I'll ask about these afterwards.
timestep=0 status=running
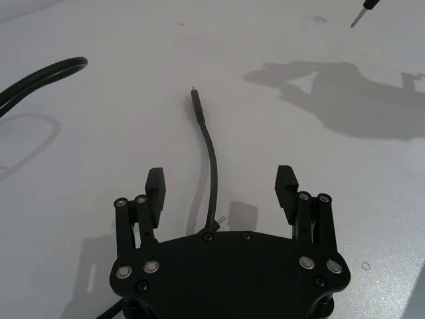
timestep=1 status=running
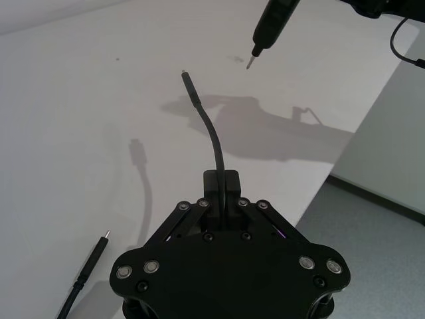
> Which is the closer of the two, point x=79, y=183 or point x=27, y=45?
point x=79, y=183
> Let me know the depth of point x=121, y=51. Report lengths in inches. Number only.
16.4
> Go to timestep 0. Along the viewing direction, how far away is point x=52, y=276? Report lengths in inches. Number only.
7.5
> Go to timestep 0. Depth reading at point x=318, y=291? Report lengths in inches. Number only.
3.5
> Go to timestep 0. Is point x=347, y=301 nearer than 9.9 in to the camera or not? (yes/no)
yes
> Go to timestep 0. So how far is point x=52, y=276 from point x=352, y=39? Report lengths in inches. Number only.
15.9
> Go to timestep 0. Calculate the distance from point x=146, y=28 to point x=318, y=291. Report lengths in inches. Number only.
14.9
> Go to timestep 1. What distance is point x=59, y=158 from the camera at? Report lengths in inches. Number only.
11.3
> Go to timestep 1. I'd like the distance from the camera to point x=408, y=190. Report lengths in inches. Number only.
36.6
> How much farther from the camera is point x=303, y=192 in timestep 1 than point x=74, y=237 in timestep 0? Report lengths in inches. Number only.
2.6
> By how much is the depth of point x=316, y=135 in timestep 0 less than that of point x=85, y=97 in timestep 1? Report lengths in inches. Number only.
4.0
